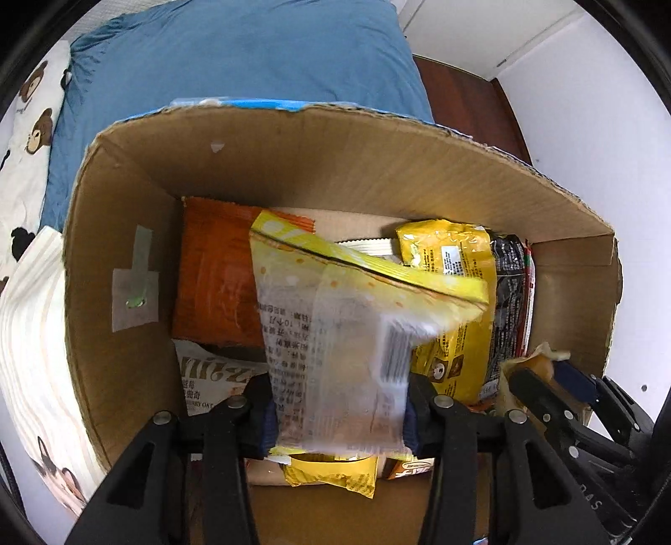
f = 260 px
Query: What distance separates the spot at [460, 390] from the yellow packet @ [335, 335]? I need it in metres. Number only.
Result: 0.133
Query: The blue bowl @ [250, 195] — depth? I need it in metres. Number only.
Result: Not in this picture
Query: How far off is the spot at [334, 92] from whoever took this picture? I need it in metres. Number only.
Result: 0.501
